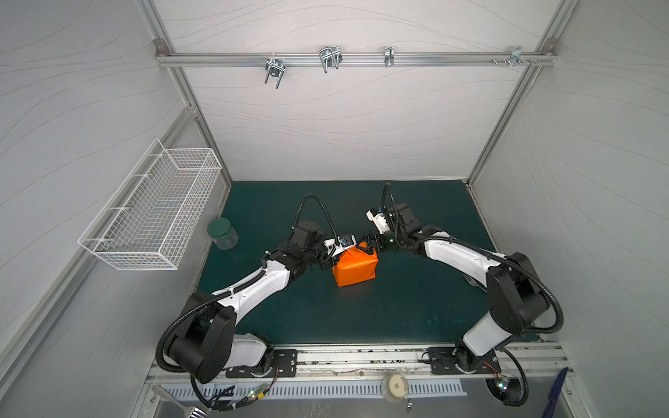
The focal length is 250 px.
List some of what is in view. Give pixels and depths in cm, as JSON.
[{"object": "white wire basket", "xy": [150, 221], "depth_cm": 70.0}, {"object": "white vented cable duct", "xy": [171, 392], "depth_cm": 70.8}, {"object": "blue handled tool", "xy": [556, 389], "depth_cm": 71.2}, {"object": "aluminium base rail", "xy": [378, 362], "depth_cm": 76.4}, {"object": "metal bracket with bolts", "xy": [516, 57], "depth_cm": 78.6}, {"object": "green lidded glass jar", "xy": [225, 236], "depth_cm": 94.0}]
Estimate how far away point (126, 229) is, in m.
0.633
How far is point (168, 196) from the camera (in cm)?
75.8
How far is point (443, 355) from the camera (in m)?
0.761
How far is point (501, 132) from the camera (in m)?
1.047
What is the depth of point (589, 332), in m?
0.696
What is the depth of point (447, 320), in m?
0.837
